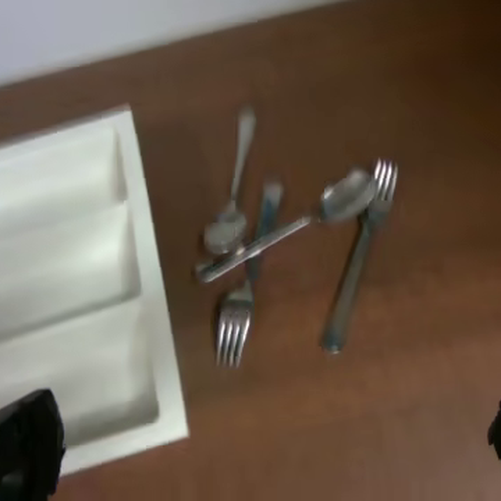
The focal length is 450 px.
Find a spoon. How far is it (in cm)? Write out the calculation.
Location: (345, 196)
Edges: (217, 278), (373, 180)
Size in the image = √((373 - 217)² + (278 - 180)²) = 184 px
Actual size ≈ 17.7 cm
Depth = focal length · actual size / size in the image = 450 · 17.7 / 184 = 43.3 cm
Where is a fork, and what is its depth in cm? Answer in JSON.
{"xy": [333, 340], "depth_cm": 37.4}
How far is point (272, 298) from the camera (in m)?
0.398
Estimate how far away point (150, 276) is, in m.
0.363
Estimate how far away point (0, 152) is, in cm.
45.7
